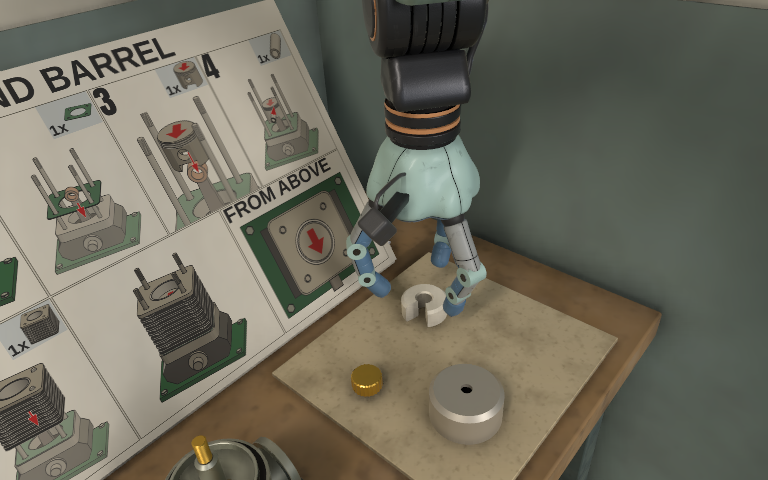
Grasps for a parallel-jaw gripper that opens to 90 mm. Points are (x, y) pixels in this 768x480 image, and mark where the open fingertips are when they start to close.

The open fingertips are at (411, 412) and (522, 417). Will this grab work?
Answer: Yes

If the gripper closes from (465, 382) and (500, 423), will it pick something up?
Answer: No

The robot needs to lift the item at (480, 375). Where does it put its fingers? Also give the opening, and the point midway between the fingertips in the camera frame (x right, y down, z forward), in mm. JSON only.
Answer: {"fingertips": [[416, 405], [516, 414]], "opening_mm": 79, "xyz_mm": [66, 136, 461]}

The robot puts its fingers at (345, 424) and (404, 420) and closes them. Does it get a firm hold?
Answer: No

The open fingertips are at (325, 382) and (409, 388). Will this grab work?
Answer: Yes

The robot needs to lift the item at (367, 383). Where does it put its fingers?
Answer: [[339, 389], [394, 382]]

